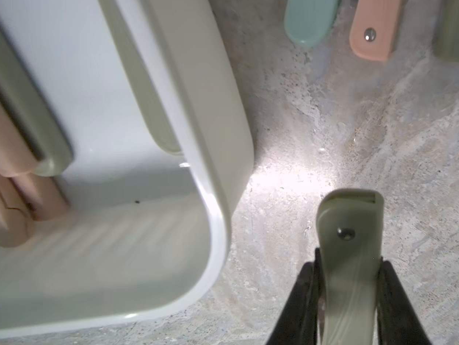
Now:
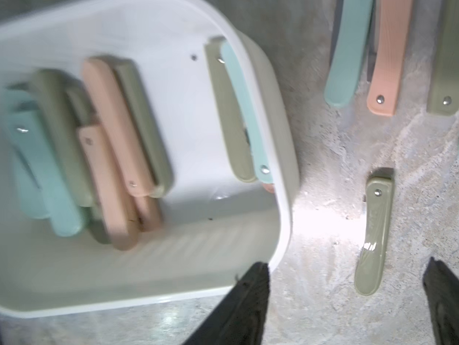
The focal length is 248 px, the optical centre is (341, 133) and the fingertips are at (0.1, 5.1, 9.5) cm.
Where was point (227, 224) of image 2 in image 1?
[161, 208]
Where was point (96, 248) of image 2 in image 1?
out of view
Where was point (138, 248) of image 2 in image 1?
[34, 242]
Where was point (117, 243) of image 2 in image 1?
out of view
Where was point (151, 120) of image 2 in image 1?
[17, 64]
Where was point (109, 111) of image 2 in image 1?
out of view
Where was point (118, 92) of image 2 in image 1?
out of view
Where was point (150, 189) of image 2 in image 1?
[30, 166]
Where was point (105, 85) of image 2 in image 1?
out of view
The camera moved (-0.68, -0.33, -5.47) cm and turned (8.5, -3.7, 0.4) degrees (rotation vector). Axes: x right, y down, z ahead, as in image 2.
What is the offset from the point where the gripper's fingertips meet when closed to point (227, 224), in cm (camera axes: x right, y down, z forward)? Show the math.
Match in image 1: (161, 208)
Lens distortion: small
Corrected for the turn = (161, 208) rotated by (-8.5, 3.7, -0.4) degrees = (176, 247)
Disparity in x = 176 - 227 = -51 px
Pixels from centre = 176 - 341 = -165 px
Depth = (focal length * move right - pixels from centre * move ahead) / disparity = (248 * (-0.68) - (-165) * (-5.47)) / (-51) = (-168.64 - 902.55) / (-51) = -1071.19 / (-51) = 21.0 cm
Right of the camera ≈ -9.6 cm
Down from the camera ≈ 7.1 cm
Offset = (right, down, depth) - fingertips = (-9.6, 7.1, 21.0) - (0.1, 5.1, 9.5) = (-9.7, 2.0, 11.5) cm
Is that point where the fingertips would close? no
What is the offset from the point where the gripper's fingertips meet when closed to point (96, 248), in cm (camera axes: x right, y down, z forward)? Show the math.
Match in image 1: out of view, so can't triangulate
Depth ≈ 20.4 cm
Right of the camera ≈ -20.2 cm
Down from the camera ≈ 8.8 cm
Offset = (right, down, depth) - fingertips = (-20.2, 8.8, 20.4) - (0.1, 5.1, 9.5) = (-20.3, 3.7, 10.9) cm
Is that point where the fingertips would close? no
